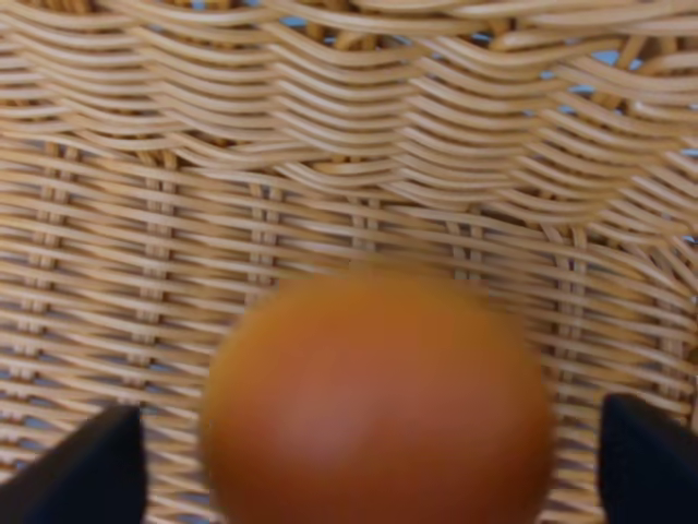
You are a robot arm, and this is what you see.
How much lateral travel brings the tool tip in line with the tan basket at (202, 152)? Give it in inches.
1.4 left
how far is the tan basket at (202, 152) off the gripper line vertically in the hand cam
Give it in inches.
1.6 up
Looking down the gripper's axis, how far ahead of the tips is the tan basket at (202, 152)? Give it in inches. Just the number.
1.8
